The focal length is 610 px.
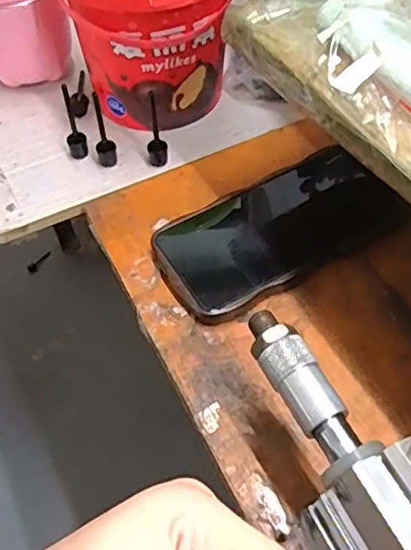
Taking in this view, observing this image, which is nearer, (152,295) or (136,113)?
(152,295)

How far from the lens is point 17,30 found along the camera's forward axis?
0.468 meters

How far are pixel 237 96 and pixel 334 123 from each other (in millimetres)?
232

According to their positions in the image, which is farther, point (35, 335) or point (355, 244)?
point (35, 335)

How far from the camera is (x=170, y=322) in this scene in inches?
14.75

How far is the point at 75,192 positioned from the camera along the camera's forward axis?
444 mm

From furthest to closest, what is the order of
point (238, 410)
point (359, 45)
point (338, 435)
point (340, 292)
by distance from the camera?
point (340, 292)
point (238, 410)
point (359, 45)
point (338, 435)

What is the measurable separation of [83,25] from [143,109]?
0.075 meters

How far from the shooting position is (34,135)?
479mm

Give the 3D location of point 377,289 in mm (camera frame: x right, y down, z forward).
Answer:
(107, 8, 380)

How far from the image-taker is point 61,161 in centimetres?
46.3

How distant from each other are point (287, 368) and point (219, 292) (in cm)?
11.2

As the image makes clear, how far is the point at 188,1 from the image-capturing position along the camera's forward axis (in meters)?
0.387

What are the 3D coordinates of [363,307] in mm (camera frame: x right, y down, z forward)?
(96, 19, 373)

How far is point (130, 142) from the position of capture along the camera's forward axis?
0.467 metres

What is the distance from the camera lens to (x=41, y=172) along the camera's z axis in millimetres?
460

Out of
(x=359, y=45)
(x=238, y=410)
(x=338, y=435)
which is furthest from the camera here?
(x=238, y=410)

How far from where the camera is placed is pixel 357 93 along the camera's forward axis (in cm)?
28.5

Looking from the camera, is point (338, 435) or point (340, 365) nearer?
point (338, 435)

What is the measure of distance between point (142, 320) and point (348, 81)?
184 mm

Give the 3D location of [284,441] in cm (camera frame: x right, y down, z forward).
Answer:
(4.2, 8.8, 32.9)

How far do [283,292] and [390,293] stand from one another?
0.066m

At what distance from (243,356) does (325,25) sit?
18.6 cm
